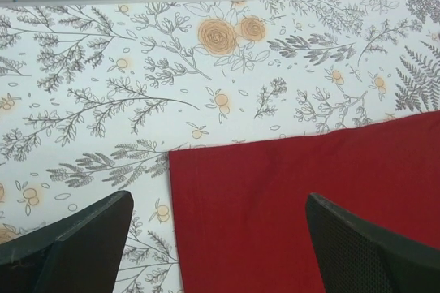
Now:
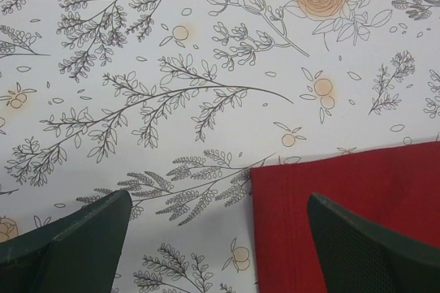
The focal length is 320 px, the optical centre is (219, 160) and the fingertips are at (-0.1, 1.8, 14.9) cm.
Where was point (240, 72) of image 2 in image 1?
[163, 89]
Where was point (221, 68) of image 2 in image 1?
[149, 86]
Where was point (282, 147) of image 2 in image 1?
[192, 139]
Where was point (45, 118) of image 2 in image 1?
[27, 116]
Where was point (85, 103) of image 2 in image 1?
[55, 107]
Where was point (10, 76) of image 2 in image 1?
[3, 89]
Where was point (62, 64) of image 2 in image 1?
[40, 82]
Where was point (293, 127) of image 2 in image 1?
[200, 126]
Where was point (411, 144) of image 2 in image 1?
[284, 138]
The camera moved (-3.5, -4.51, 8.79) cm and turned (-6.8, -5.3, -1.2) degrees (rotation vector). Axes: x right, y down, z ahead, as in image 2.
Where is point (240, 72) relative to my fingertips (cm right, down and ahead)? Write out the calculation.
Match in image 1: (163, 89)
Lens distortion: small
Corrected for the turn = (163, 89) rotated by (6.8, 5.3, 1.2) degrees = (194, 48)
Disparity in x = 194 − 240 = -46 px
Pixels from centre = 194 − 219 = -25 px
Depth = (focal length × move right − pixels from centre × move ahead) ÷ disparity = (320 × (-3.5) − (-25) × 8.79) ÷ (-46) = (-1120 − (-219.75)) ÷ (-46) = -900.25 ÷ (-46) = 19.6 cm
Right of the camera = (x − centre x) × depth ÷ focal length = (240 − 219) × 19.6 ÷ 320 = 1.3 cm
Down from the camera = (y − centre y) × depth ÷ focal length = (72 − 160) × 19.6 ÷ 320 = -5.4 cm
Offset = (right, down, depth) − fingertips = (1.3, -5.4, 19.6) − (-0.1, 1.8, 14.9) = (1.4, -7.2, 4.7) cm
Between the fingers? no
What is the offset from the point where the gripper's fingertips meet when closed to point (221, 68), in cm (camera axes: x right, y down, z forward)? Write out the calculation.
Match in image 1: (149, 86)
Lens distortion: small
Corrected for the turn = (149, 86) rotated by (6.8, 5.3, 1.2) degrees = (180, 45)
Disparity in x = 180 − 221 = -41 px
Pixels from centre = 180 − 219 = -39 px
Depth = (focal length × move right − pixels from centre × move ahead) ÷ disparity = (320 × (-3.5) − (-39) × 8.79) ÷ (-41) = (-1120 − (-342.81)) ÷ (-41) = -777.19 ÷ (-41) = 19.0 cm
Right of the camera = (x − centre x) × depth ÷ focal length = (221 − 219) × 19.0 ÷ 320 = 0.1 cm
Down from the camera = (y − centre y) × depth ÷ focal length = (68 − 160) × 19.0 ÷ 320 = -5.5 cm
Offset = (right, down, depth) − fingertips = (0.1, -5.5, 19.0) − (-0.1, 1.8, 14.9) = (0.2, -7.3, 4.1) cm
Between the fingers? no
